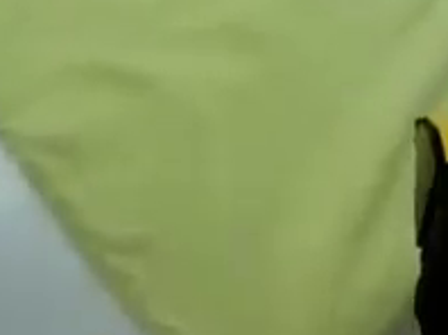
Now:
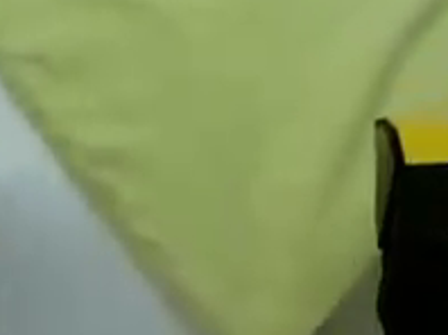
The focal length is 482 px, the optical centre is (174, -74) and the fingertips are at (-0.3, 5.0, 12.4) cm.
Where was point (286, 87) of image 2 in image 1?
[305, 158]
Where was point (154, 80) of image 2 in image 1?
[173, 163]
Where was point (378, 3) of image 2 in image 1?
[398, 66]
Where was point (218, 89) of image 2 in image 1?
[236, 168]
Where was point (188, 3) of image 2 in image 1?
[205, 76]
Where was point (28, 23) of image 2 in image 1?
[44, 103]
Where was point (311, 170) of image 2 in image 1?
[330, 235]
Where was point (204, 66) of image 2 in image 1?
[222, 145]
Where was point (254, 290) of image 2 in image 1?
out of view
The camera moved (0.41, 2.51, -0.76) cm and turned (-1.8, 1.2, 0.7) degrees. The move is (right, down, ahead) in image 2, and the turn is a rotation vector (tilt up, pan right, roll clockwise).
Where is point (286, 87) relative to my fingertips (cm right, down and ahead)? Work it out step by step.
Match in image 1: (305, 158)
Lens distortion: too large to triangulate
Depth by eye ≈ 18.1 cm
Right of the camera ≈ 4.5 cm
Down from the camera ≈ 6.4 cm
From the fingertips = (right, down, depth) − fingertips = (4.5, 6.4, 18.1) − (-0.3, 5.0, 12.4) = (4.8, 1.4, 5.7) cm
Between the fingers? no
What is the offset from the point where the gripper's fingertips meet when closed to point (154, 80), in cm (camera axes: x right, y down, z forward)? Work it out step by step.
Match in image 1: (173, 163)
Lens distortion: too large to triangulate
Depth by eye ≈ 17.3 cm
Right of the camera ≈ -0.7 cm
Down from the camera ≈ 5.7 cm
From the fingertips = (right, down, depth) − fingertips = (-0.7, 5.7, 17.3) − (-0.3, 5.0, 12.4) = (-0.4, 0.7, 4.9) cm
Between the fingers? no
